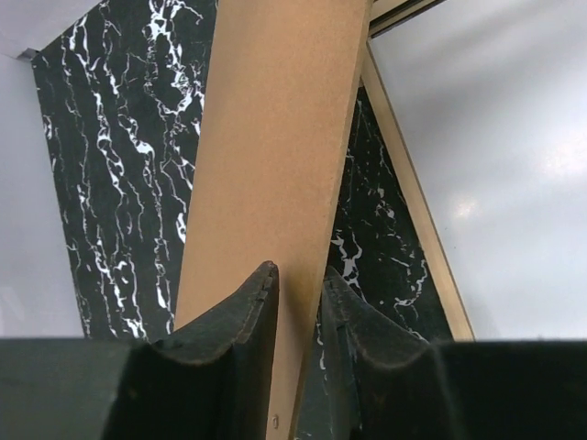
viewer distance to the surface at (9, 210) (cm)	54.0
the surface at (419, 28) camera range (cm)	35.3
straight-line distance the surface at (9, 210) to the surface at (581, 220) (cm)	65.2
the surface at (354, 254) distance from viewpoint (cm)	37.5
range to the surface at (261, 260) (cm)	17.2
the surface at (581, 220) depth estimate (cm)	29.7
